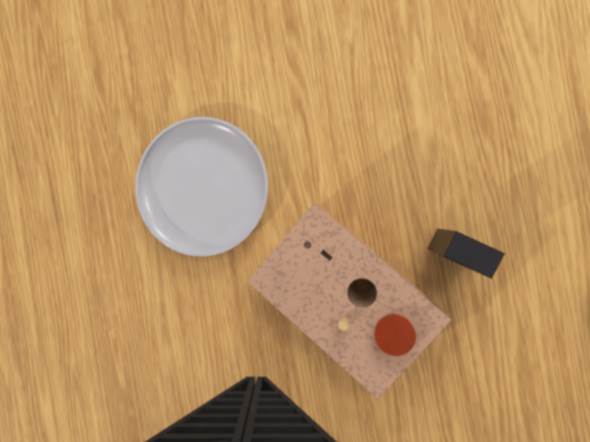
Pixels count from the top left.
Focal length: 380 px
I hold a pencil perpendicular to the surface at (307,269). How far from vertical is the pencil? 0 deg
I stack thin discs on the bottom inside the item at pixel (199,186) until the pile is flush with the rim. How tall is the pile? 0.011 metres
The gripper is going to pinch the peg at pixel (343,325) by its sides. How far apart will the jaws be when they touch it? 0.009 metres
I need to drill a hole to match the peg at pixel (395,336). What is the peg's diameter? 0.037 metres
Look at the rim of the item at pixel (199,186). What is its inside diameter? 0.154 metres
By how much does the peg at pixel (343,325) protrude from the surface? 0.010 metres
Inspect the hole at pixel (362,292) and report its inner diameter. 0.028 metres
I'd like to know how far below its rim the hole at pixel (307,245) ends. 0.006 metres
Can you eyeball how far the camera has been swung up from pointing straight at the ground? 9 deg
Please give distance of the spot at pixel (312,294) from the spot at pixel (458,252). 0.137 metres
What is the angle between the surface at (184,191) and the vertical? 90 deg
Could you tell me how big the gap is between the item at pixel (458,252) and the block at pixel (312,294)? 0.039 metres
